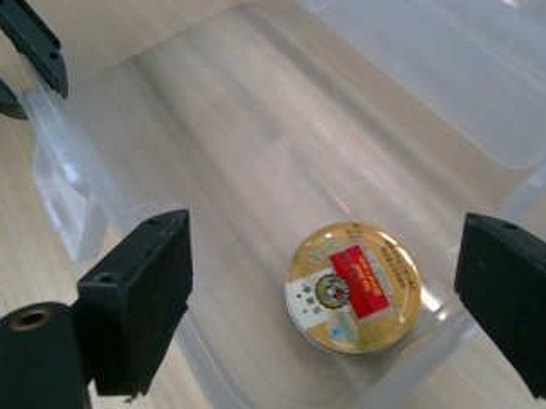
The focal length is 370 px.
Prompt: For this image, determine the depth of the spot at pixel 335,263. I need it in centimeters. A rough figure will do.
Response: 20

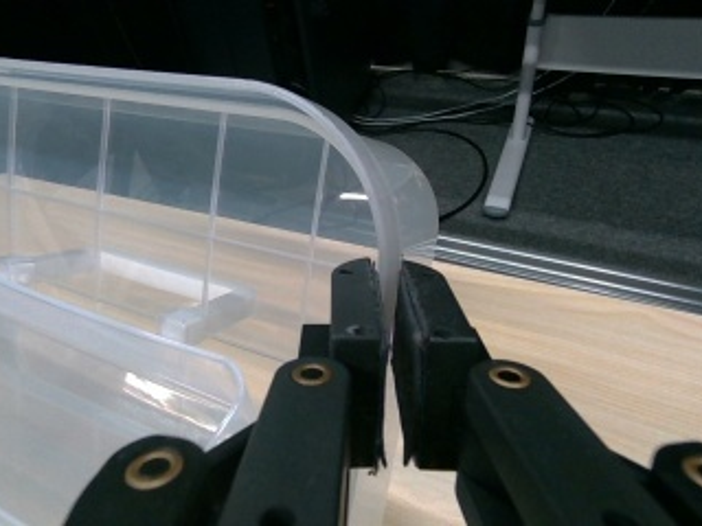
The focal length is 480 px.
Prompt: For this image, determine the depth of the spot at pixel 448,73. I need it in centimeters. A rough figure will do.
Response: 192

